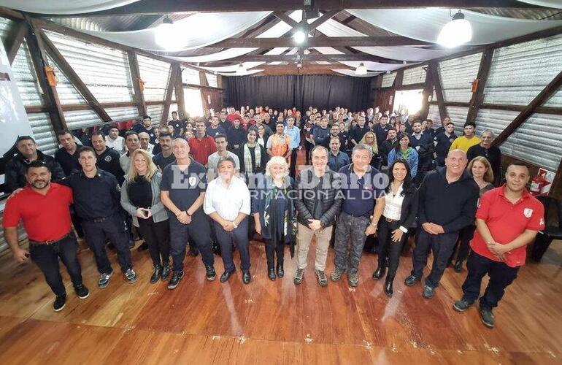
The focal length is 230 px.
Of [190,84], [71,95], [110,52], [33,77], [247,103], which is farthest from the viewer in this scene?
[247,103]

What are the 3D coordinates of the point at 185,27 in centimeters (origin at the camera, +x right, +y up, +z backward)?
(-207, 335, -504)

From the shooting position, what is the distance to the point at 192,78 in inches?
479

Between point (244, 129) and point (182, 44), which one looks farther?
point (244, 129)

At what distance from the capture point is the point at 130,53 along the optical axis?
22.8 feet

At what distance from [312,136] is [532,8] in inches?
184

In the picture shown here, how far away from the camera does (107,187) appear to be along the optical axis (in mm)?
2703

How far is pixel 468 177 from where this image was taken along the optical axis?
2422 millimetres

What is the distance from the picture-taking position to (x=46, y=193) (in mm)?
2381

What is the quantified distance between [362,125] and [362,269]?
487cm

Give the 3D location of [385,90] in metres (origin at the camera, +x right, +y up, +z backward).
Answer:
(6.29, 5.54, -14.02)

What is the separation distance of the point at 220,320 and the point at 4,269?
3.36 metres

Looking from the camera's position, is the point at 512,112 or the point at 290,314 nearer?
the point at 290,314

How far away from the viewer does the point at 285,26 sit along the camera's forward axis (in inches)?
337

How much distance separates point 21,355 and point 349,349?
3097mm

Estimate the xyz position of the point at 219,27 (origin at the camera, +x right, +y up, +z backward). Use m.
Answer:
(-1.47, 3.69, -5.55)

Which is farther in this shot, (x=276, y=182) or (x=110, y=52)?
(x=110, y=52)

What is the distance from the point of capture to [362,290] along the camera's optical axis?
299 cm

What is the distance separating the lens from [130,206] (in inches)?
107

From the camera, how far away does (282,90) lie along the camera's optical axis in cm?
1912

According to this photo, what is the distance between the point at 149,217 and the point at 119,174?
161cm

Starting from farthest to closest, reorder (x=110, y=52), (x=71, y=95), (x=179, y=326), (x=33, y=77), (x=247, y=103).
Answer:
(x=247, y=103) > (x=110, y=52) > (x=71, y=95) > (x=33, y=77) > (x=179, y=326)

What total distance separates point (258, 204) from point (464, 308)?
2.66 meters
